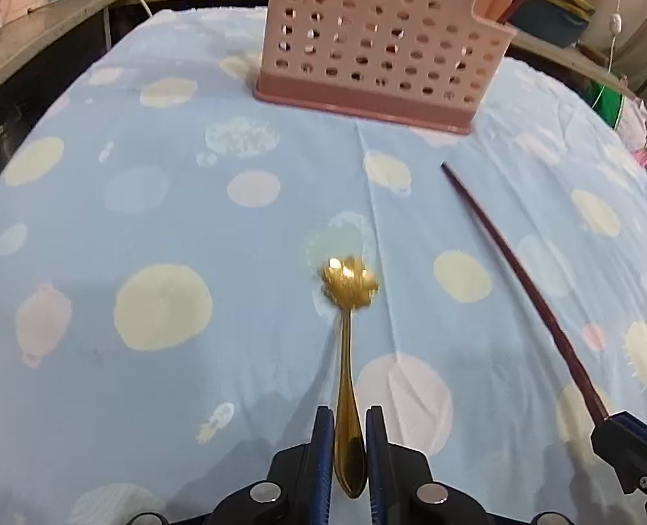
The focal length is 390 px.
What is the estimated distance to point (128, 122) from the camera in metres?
0.25

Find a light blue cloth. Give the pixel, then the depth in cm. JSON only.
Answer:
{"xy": [125, 208], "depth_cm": 20.2}

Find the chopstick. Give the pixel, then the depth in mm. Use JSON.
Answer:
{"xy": [535, 298], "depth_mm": 201}

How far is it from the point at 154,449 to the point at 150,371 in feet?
0.11

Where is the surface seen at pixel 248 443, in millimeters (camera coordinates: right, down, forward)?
(-30, 68, 137)

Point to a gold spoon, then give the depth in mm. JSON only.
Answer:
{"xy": [348, 347], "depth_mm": 167}

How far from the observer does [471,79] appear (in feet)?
0.89

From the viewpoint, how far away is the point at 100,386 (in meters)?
0.14

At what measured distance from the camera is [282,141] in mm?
257

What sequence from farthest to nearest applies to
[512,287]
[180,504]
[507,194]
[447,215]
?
1. [507,194]
2. [447,215]
3. [512,287]
4. [180,504]

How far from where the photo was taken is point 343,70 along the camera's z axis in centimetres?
26.9

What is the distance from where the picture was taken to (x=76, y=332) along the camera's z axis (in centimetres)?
15.2

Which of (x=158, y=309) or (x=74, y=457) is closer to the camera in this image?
(x=74, y=457)

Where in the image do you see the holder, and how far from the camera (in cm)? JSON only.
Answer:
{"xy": [379, 30], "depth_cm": 24.2}

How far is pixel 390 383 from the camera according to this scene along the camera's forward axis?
161 mm

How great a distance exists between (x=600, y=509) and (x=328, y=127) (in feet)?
0.97

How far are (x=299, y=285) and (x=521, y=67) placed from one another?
0.58 m

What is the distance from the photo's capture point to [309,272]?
0.19 m

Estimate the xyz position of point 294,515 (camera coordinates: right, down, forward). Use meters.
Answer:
(-0.007, 0.054, 0.071)

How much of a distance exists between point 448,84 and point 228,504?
30.7cm

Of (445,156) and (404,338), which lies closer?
(404,338)
